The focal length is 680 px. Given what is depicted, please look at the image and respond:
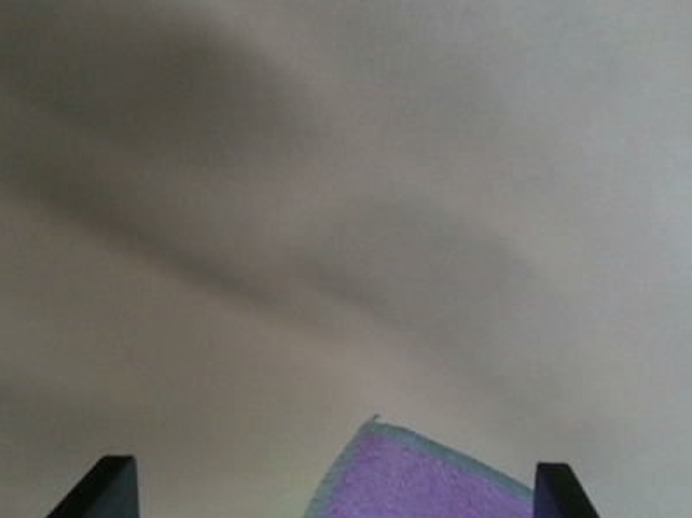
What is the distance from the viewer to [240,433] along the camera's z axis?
20.32 inches

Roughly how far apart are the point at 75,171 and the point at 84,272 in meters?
0.07

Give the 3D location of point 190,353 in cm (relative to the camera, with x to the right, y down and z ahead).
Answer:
(-9.9, 6.0, 43.7)

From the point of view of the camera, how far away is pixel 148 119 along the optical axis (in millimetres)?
312

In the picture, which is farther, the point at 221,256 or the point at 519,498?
the point at 221,256

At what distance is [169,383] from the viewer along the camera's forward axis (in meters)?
0.45

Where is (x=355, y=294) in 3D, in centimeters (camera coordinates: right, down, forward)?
(0.7, 2.2, 42.9)

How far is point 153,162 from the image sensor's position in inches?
12.97

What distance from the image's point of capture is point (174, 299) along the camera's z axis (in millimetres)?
399

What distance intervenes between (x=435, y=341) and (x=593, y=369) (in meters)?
0.17

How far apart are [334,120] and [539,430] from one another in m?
0.41

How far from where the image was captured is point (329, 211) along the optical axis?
14.71 inches

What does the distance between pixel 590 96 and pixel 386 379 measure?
254 mm

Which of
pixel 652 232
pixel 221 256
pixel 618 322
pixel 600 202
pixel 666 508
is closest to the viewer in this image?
pixel 221 256

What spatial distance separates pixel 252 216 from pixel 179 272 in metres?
0.06

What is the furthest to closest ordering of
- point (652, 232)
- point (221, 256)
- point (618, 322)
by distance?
1. point (618, 322)
2. point (652, 232)
3. point (221, 256)

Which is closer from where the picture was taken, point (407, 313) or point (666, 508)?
point (407, 313)

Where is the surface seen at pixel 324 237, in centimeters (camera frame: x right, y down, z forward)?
(-1.2, -1.3, 38.7)

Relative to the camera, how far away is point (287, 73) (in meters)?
0.31

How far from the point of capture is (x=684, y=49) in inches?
13.45

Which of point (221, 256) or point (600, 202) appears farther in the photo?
point (600, 202)

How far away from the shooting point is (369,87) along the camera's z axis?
322 mm

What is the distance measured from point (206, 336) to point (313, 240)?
0.10 meters
